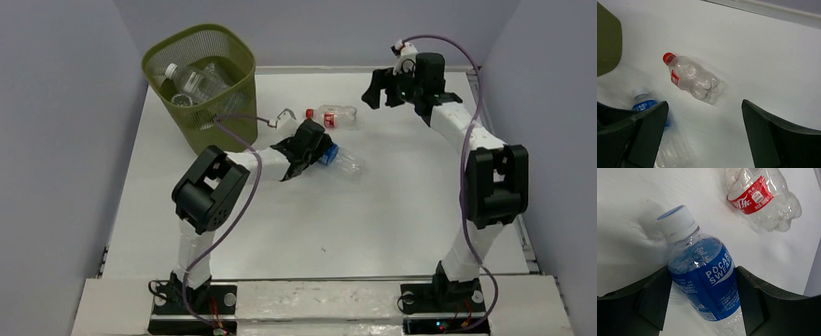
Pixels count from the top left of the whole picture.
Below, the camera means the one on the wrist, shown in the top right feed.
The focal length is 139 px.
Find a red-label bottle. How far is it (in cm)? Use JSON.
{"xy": [691, 78], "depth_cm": 26.8}
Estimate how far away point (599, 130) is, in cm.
7.2
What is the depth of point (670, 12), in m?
0.39
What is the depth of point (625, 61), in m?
0.39
